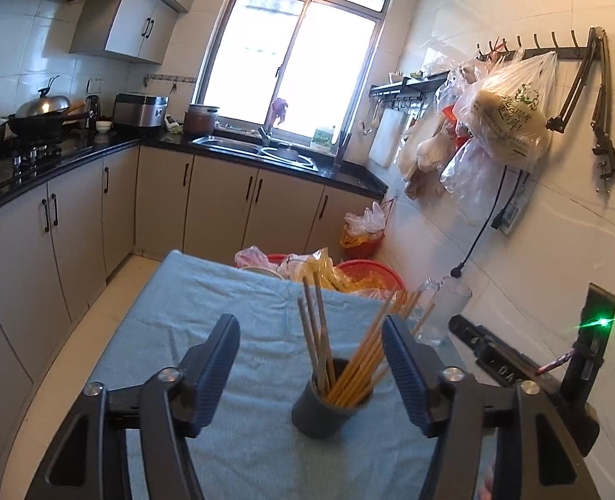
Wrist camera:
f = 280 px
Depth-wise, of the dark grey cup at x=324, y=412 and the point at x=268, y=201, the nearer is the dark grey cup at x=324, y=412.
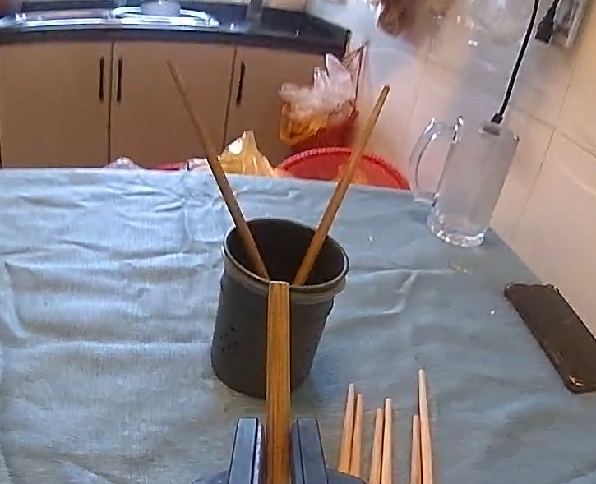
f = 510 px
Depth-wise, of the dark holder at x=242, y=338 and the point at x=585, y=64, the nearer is the dark holder at x=242, y=338.
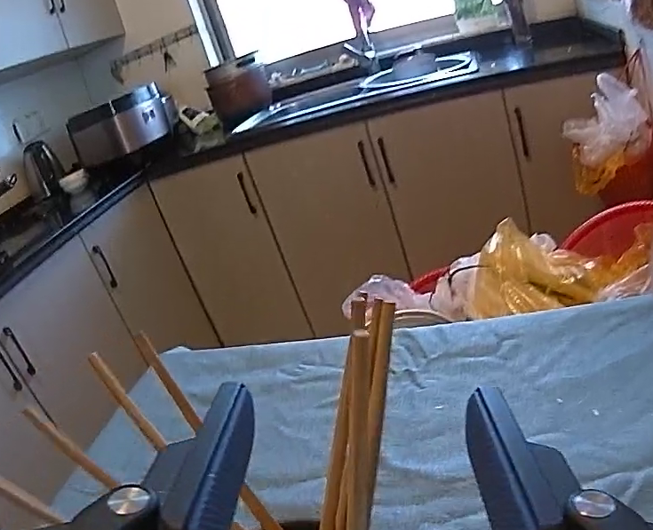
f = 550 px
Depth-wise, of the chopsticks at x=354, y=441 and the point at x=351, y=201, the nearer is the chopsticks at x=354, y=441.
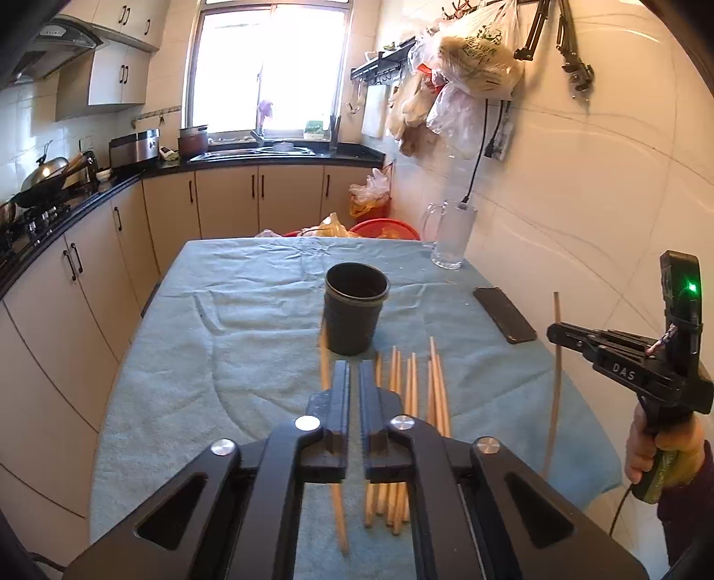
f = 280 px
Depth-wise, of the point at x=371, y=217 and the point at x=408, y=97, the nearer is the point at x=408, y=97.
